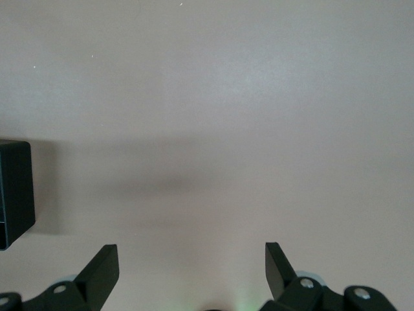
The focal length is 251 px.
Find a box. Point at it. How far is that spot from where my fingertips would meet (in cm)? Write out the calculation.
Where the fingertips would meet: pixel (192, 247), depth ≈ 16.4 cm
Box: pixel (12, 194), depth ≈ 55.8 cm
Ahead = object depth − fingertip depth = 55.8 − 16.4 = 39.4 cm
Right of the fingertips ≈ -43.0 cm
Down from the fingertips ≈ 2.6 cm
Distance = √(ahead² + right² + down²) = √(39.4² + (-43.0)² + 2.6²) = 58.4 cm
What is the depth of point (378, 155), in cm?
59.6
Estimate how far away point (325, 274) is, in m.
0.667
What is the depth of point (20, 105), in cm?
60.0
